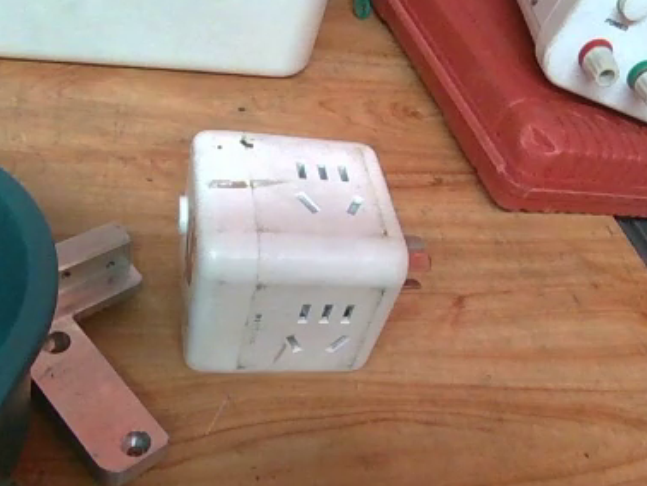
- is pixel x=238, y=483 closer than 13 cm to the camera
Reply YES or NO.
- NO
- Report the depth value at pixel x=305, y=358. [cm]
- Approximately 20.1 cm.
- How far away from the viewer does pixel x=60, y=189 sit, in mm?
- Close to 247 mm.
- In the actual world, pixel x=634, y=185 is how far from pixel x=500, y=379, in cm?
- approx 12.8 cm
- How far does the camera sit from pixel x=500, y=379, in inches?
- Close to 9.1 in.
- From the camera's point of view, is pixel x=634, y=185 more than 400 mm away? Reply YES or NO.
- NO
